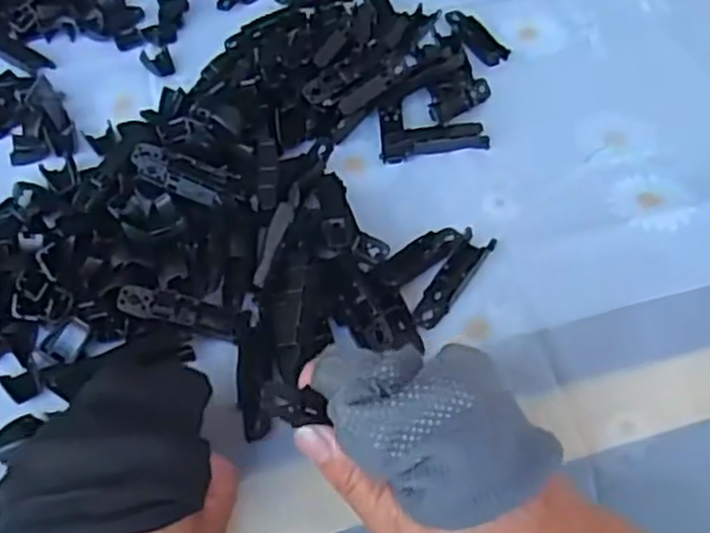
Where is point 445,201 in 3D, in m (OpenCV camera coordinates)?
(0.053, -0.038, 0.452)

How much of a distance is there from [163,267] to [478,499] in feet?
0.708

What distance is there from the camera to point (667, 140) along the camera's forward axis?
48.1 centimetres

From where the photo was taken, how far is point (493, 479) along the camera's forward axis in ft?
0.919

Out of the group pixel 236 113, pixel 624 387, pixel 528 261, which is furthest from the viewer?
pixel 236 113

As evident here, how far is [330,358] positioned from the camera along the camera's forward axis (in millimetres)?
301

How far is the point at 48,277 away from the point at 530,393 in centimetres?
25.8

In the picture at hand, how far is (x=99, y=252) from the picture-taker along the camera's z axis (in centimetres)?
43.1

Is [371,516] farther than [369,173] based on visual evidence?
No

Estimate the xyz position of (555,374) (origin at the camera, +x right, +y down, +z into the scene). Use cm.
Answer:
(9.8, 5.3, 38.2)

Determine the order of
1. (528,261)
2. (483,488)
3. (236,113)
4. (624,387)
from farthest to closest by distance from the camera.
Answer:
(236,113), (528,261), (624,387), (483,488)

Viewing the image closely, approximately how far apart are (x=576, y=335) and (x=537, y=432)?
9.5 cm

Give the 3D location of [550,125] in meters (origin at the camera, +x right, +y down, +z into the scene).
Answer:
(0.126, -0.091, 0.497)

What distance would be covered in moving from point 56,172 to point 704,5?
1.517 feet

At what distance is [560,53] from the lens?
21.13 inches

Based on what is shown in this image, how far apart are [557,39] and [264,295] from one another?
29.3cm

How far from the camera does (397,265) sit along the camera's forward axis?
1.350ft

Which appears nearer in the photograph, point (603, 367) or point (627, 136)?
point (603, 367)

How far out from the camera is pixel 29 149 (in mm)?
498

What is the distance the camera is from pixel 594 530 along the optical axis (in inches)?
11.51

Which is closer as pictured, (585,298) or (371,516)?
(371,516)

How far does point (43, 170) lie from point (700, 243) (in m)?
0.386

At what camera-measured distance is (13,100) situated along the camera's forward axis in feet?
1.705
